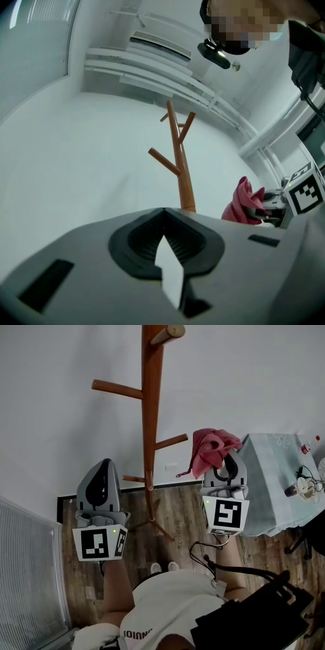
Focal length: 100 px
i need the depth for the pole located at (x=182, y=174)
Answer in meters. 0.23
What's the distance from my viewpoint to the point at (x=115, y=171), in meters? 0.54
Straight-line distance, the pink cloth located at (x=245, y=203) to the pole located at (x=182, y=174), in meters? 0.15
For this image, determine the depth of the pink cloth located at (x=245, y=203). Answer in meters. 0.15
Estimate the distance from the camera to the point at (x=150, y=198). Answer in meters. 0.53
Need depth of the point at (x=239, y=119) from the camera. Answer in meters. 1.55
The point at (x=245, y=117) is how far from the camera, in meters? 1.67
